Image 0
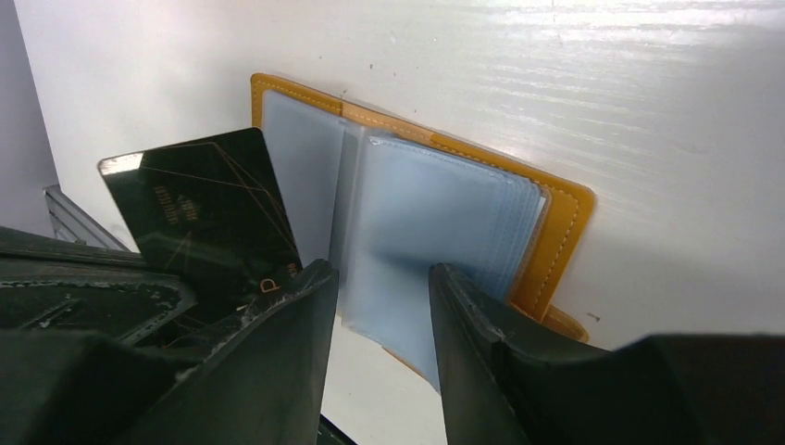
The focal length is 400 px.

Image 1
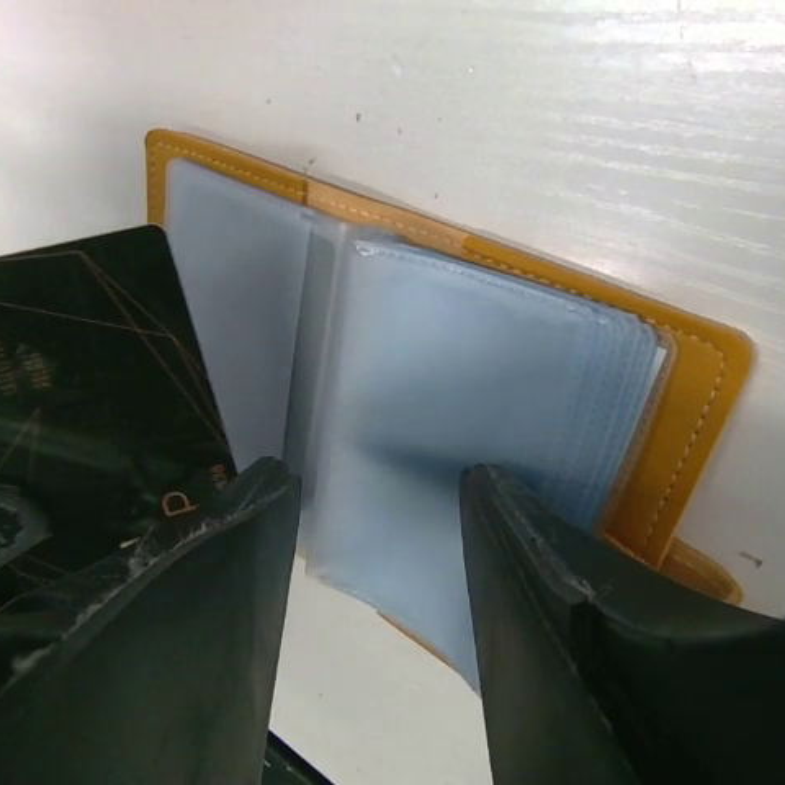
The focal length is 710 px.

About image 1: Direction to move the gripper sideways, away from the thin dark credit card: right.
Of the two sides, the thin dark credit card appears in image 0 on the left.
